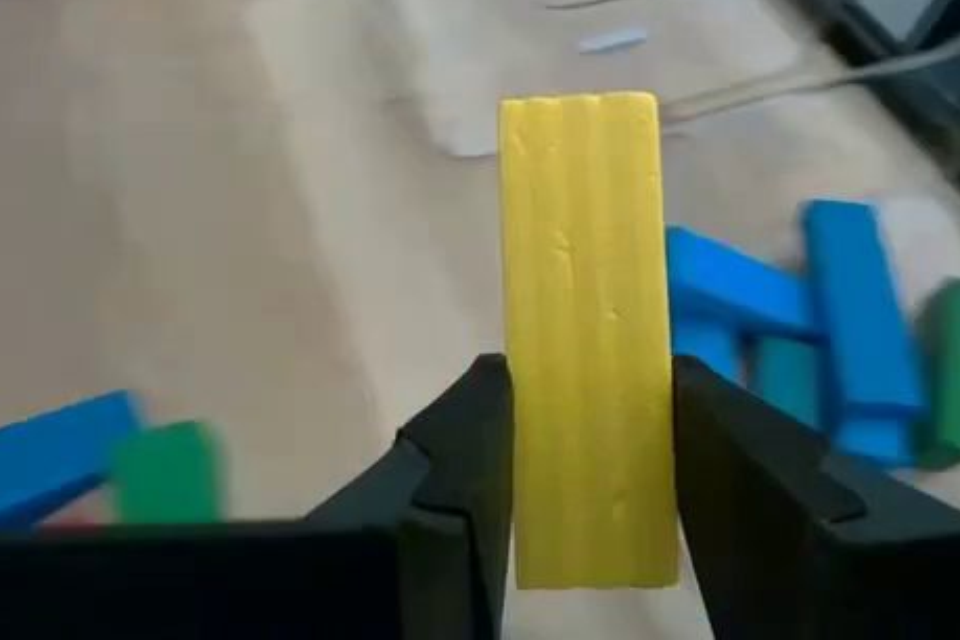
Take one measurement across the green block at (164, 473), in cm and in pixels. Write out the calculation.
Physical span ≈ 3.4 cm
Edge pixels: (111, 476), (219, 470)
Span in pixels = √((219 − 111)² + (476 − 470)²) = 108 px
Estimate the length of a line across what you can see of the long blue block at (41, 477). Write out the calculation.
Physical span ≈ 3.3 cm
Edge pixels: (22, 420), (52, 509)
Span in pixels = √((52 − 22)² + (509 − 420)²) = 94 px
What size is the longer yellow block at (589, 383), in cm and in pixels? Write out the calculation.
Physical span ≈ 7.2 cm
Edge pixels: (577, 97), (598, 586)
Span in pixels = √((598 − 577)² + (586 − 97)²) = 489 px
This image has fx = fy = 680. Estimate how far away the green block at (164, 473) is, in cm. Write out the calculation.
Distance = focal length × physical span / span in pixels = 680 × 3.4 / 108 = 21.4 cm
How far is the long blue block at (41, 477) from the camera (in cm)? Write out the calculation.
Distance = focal length × physical span / span in pixels = 680 × 3.3 / 94 = 23.9 cm
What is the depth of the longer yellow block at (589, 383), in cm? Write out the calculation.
Distance = focal length × physical span / span in pixels = 680 × 7.2 / 489 = 10.0 cm
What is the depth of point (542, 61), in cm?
37.0
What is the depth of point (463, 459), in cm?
7.0
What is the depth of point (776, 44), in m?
0.39
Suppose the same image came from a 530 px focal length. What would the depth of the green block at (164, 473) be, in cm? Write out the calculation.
Distance = focal length × physical span / span in pixels = 530 × 3.4 / 108 = 16.7 cm
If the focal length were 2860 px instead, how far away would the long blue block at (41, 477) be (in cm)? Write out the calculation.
Distance = focal length × physical span / span in pixels = 2860 × 3.3 / 94 = 100.4 cm
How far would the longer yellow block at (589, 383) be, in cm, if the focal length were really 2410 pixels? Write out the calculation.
Distance = focal length × physical span / span in pixels = 2410 × 7.2 / 489 = 35.5 cm
